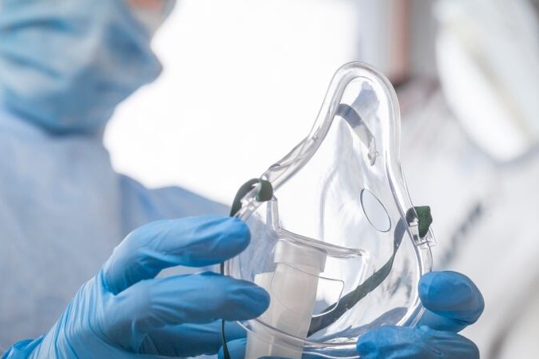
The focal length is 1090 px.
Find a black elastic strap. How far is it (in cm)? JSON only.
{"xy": [377, 275], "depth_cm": 57.7}
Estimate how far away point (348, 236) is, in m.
0.578
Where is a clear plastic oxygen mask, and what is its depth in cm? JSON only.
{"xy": [335, 229], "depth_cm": 57.7}
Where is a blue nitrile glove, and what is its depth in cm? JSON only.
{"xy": [146, 331], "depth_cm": 54.4}
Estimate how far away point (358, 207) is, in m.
0.581
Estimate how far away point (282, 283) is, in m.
0.552
